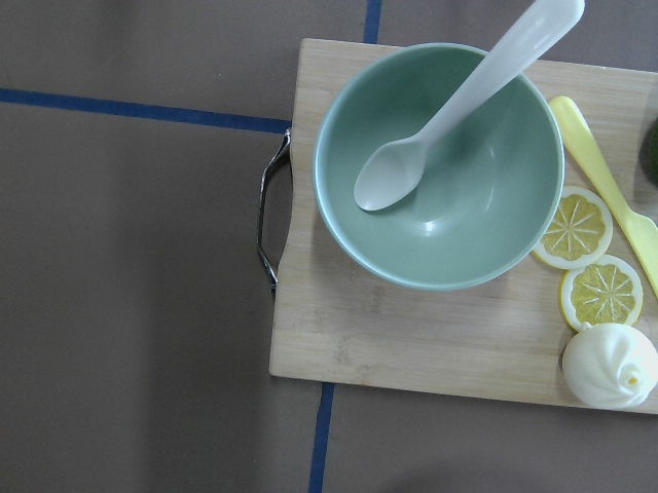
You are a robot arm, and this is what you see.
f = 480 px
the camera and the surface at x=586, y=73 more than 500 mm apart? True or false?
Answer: false
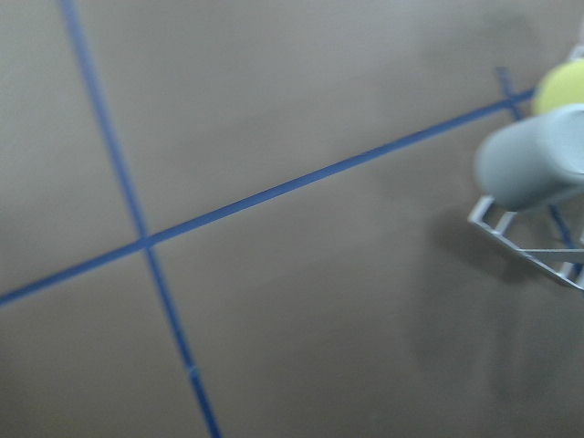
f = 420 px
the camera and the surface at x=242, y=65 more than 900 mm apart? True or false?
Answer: false
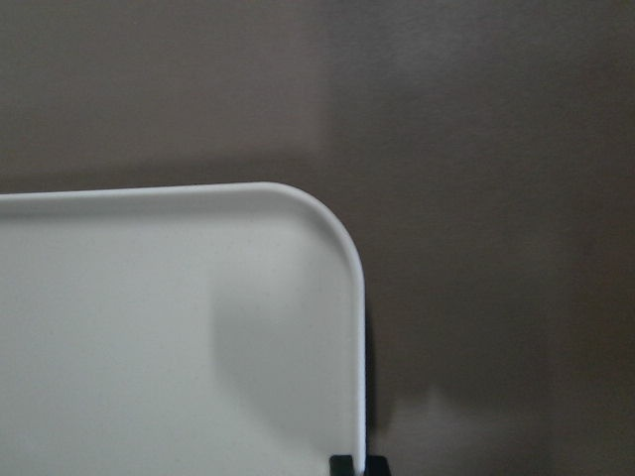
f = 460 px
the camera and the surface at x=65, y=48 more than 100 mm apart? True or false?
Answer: true
